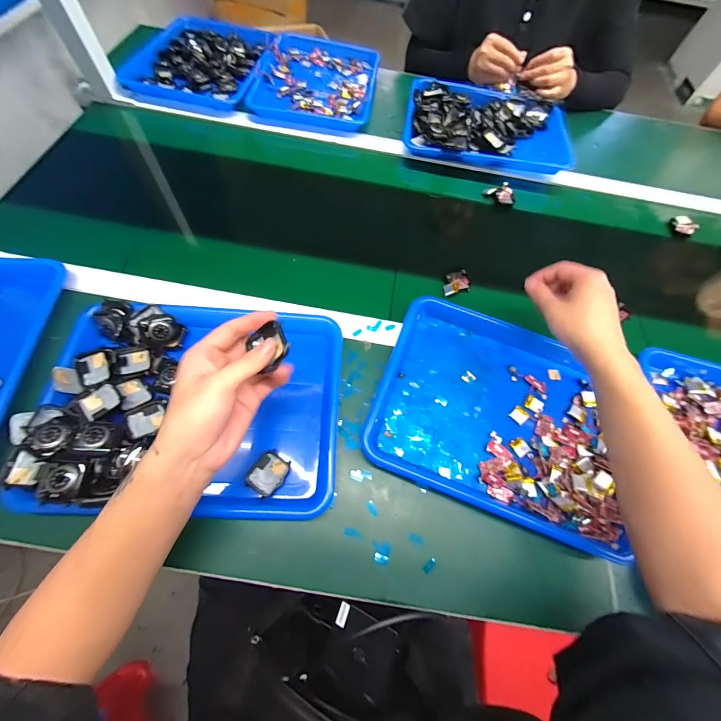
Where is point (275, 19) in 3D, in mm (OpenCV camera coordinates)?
(-370, -1491, 1386)

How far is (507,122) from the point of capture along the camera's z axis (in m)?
0.644

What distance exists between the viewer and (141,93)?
630 millimetres

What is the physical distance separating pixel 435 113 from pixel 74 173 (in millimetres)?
714

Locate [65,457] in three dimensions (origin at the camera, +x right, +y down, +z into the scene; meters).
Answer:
(-0.299, 0.098, 0.321)

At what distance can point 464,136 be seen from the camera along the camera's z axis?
60.6cm

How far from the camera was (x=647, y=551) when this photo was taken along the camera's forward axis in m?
0.282

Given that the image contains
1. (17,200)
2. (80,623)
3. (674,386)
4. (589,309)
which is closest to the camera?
(80,623)

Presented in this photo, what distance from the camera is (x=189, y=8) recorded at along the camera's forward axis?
1400mm

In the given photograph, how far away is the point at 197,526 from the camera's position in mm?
347

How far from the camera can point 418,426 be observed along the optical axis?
40.3cm

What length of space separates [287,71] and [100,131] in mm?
407

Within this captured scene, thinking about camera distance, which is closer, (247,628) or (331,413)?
(331,413)

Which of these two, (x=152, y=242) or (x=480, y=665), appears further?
(x=152, y=242)

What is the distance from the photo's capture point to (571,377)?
444mm

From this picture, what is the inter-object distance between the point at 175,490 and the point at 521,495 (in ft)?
1.194

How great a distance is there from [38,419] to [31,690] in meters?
0.232

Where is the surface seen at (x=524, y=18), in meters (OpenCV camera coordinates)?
(0.354, -0.740, 0.686)

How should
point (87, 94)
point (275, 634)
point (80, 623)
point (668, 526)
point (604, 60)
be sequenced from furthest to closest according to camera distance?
1. point (604, 60)
2. point (87, 94)
3. point (275, 634)
4. point (668, 526)
5. point (80, 623)

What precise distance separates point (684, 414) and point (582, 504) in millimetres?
199

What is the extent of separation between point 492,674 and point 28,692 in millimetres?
644

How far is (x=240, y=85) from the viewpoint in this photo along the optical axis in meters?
0.651
